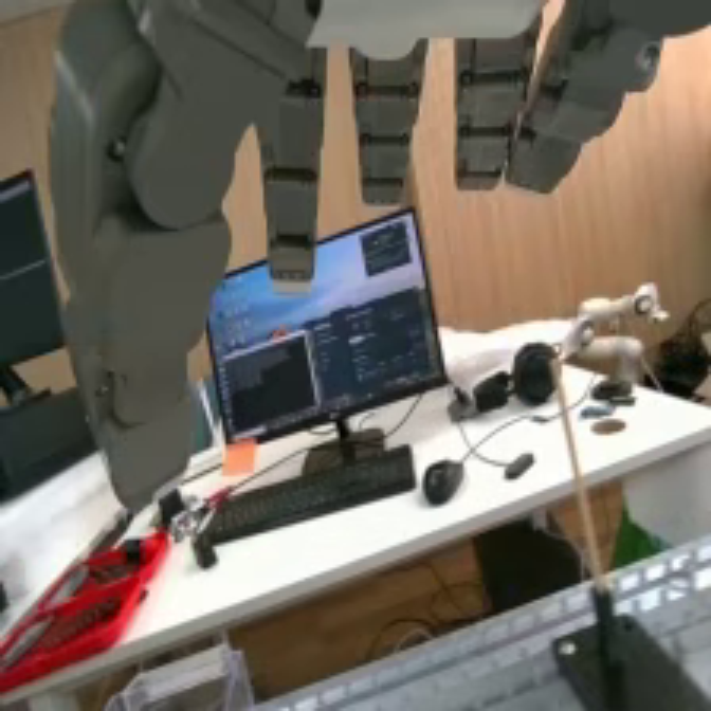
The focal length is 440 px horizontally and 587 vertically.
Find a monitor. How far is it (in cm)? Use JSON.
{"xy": [363, 338], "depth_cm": 102.9}
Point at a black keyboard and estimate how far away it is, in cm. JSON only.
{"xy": [385, 474], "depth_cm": 86.6}
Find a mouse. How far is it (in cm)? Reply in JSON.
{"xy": [442, 480], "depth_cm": 74.7}
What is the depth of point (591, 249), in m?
2.67
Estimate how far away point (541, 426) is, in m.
0.89
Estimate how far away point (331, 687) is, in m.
0.38
